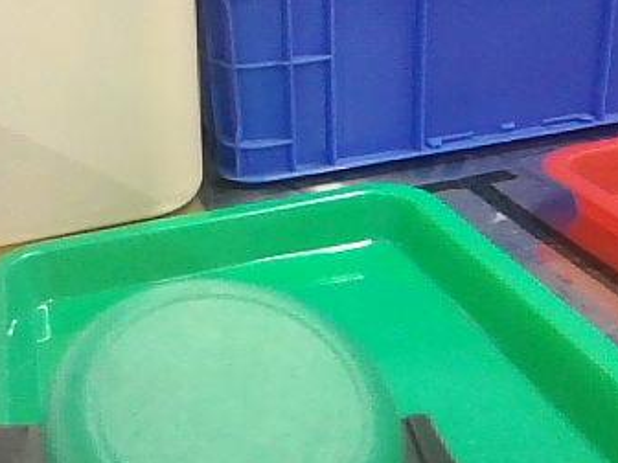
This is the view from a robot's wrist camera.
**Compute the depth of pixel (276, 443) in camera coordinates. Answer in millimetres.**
89 mm.

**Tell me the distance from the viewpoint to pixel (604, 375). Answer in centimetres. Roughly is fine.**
38 cm.

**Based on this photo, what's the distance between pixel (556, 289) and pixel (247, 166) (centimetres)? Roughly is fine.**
23 cm.

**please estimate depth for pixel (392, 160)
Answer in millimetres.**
663 mm.

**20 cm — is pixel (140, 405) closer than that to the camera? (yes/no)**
Yes.

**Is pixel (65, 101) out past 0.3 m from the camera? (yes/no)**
Yes.

